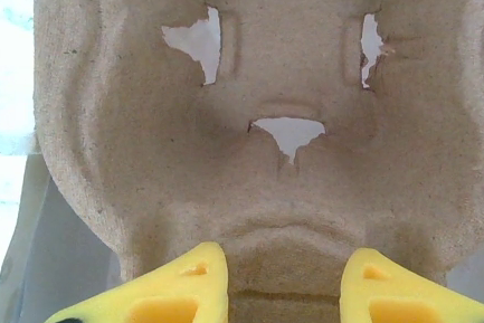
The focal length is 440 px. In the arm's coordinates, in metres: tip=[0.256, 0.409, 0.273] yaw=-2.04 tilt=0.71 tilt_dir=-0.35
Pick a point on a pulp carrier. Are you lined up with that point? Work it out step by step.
Pulp carrier: pixel (283, 58)
Going straight down, the gripper lands at: (284, 273)
Offset right in the picture ~ -0.005 m
Offset up in the picture ~ 0.060 m
Picture right, in the arm's axes = (cos(yaw), sin(yaw)) = (cos(-2.04), sin(-2.04)) = (-0.452, -0.892)
Picture up, in the arm's axes = (-sin(yaw), cos(yaw)) = (0.892, -0.452)
Move = offset right * picture right + offset up * picture up = -0.005 * (-0.452, -0.892) + 0.060 * (0.892, -0.452) = (0.056, -0.023) m
New position = tip + move = (0.256, 0.409) + (0.056, -0.023) = (0.312, 0.386) m
Distance to move = sqrt(0.056**2 + (-0.023)**2) = 0.061 m
Lined up (within 0.02 m)? 0.061 >= 0.02, so no
